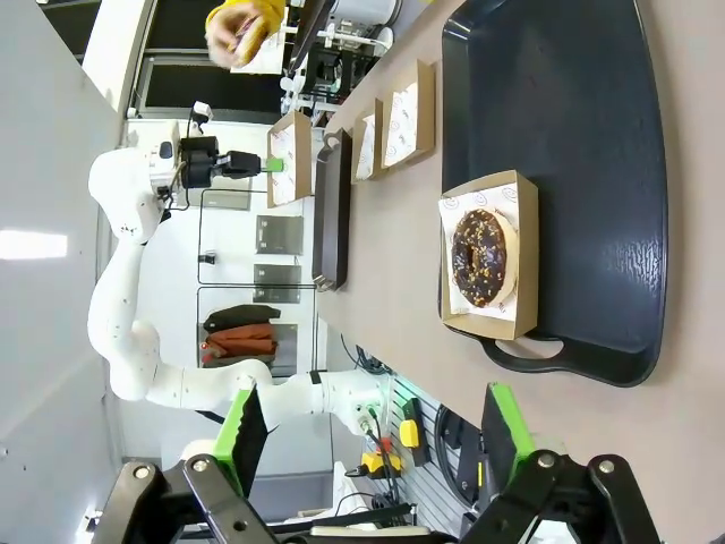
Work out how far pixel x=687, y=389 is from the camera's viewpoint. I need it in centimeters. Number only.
20.2
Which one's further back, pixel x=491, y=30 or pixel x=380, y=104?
pixel x=380, y=104
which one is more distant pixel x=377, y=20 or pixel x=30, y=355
pixel x=377, y=20
